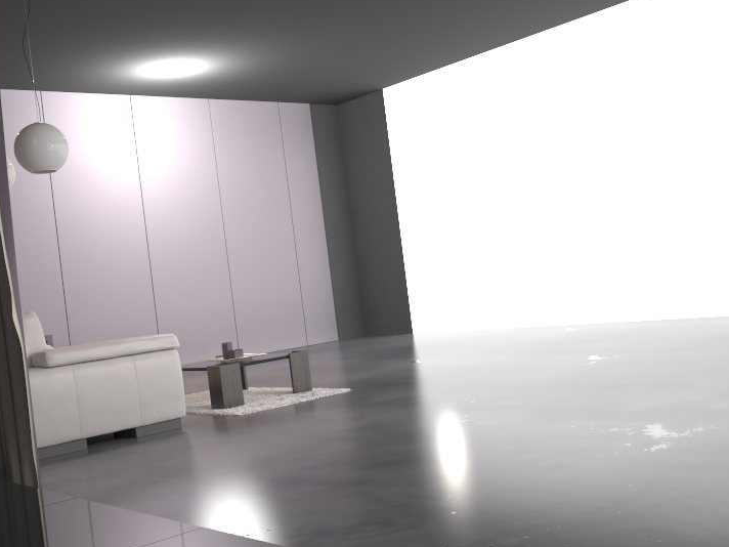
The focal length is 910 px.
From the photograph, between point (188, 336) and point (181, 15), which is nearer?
point (181, 15)

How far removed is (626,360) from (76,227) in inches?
228

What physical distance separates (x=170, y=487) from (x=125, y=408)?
4.80 feet

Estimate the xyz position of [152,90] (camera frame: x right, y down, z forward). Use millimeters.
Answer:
(-2278, -1959, 9637)

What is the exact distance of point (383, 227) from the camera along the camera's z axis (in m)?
11.3

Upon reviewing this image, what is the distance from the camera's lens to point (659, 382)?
15.3ft

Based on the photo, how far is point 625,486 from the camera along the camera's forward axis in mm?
2694

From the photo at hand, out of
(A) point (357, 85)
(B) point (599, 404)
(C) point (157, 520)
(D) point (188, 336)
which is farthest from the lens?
(A) point (357, 85)

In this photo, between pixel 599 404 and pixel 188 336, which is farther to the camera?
pixel 188 336

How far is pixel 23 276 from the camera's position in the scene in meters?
8.75

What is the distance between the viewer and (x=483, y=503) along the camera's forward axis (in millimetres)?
2681

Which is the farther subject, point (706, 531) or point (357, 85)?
point (357, 85)

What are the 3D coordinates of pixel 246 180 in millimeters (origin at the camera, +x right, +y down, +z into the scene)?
(-1393, -1091, 10627)

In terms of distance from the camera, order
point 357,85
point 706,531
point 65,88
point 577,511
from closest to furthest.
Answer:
point 706,531
point 577,511
point 65,88
point 357,85

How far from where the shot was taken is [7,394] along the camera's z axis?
263 cm

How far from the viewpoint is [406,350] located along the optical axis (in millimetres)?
8530

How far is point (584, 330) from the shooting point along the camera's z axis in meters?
8.44

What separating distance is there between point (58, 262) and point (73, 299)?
15.7 inches

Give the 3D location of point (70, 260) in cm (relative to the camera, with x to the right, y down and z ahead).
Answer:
(-298, -13, 909)

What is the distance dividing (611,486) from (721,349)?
3.36 metres

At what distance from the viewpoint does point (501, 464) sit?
3.18m

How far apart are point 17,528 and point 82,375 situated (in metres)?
3.05

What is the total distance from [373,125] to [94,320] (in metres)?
4.22
